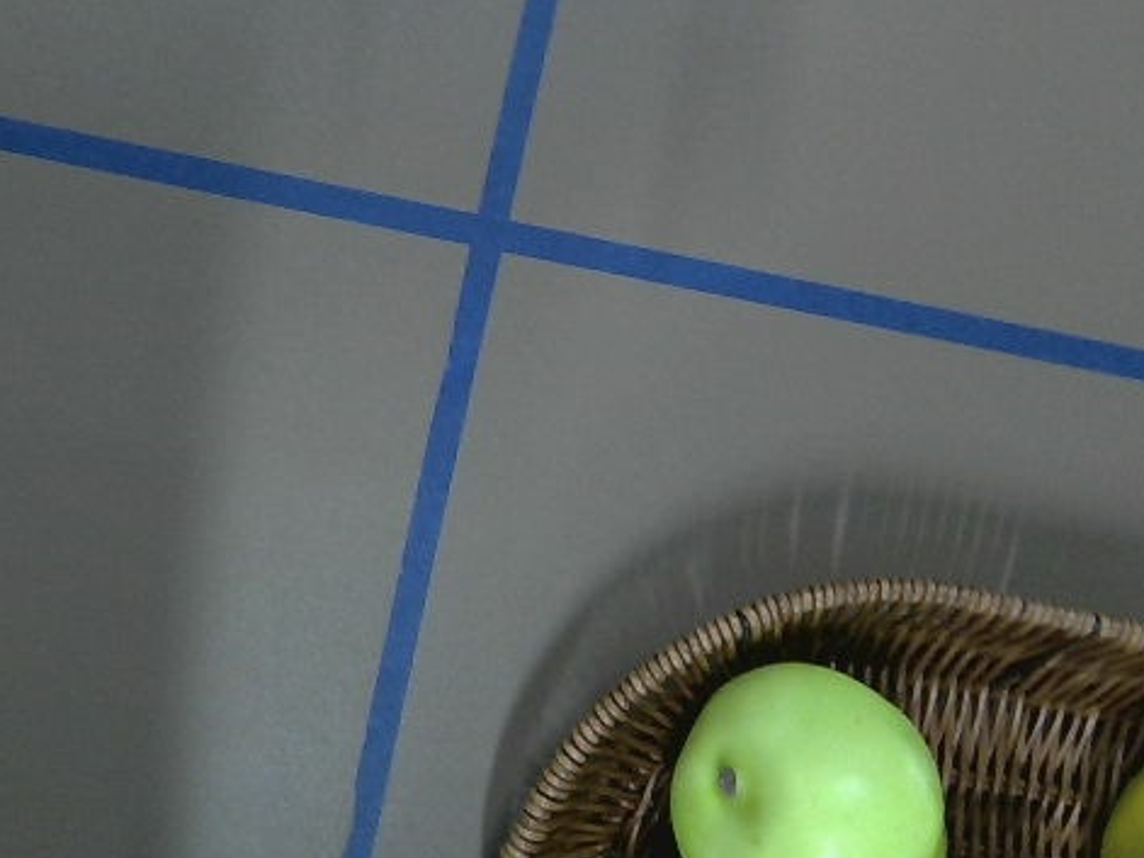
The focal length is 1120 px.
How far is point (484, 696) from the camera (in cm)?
35.6
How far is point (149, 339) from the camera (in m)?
0.342
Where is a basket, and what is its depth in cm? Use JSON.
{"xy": [1038, 703], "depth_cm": 35.5}
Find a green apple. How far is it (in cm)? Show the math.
Pixel: (805, 796)
Edges: (671, 793), (941, 793)
Apparent span = 941 − 671 = 270 px
Real span ≈ 7.1 cm
Distance from the camera = focal length × real span / apparent span = 1120 × 7.1 / 270 = 29.5 cm
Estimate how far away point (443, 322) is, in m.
0.347
